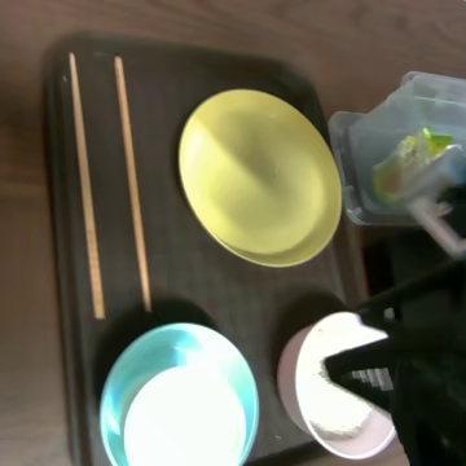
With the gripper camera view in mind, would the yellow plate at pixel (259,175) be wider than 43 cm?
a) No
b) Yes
a
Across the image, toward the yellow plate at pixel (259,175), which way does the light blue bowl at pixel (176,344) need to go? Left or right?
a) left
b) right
b
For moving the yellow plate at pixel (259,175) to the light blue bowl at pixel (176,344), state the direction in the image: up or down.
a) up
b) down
b
